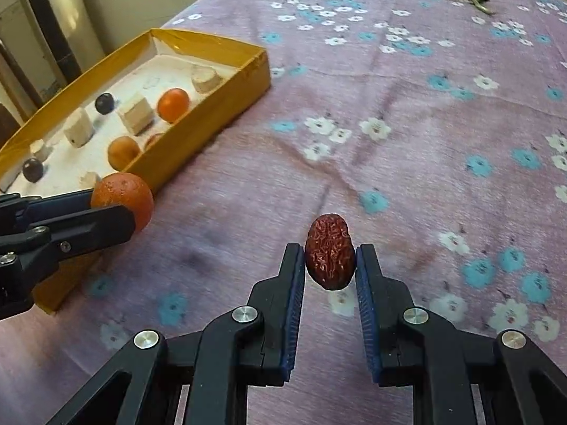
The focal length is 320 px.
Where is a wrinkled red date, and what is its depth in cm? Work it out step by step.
Pixel: (330, 251)
Edge pixels: (305, 253), (354, 250)
Apparent size = sqrt((354 - 305)^2 + (253 - 250)^2) = 49 px
Actual size: about 1.8 cm
Depth = focal length * actual size / apparent size = 320 * 1.8 / 49 = 11.8 cm
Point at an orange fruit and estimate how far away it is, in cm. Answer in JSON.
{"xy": [128, 190], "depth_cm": 14.2}
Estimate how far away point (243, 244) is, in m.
0.205
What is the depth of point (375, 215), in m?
0.210
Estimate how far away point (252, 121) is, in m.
0.290
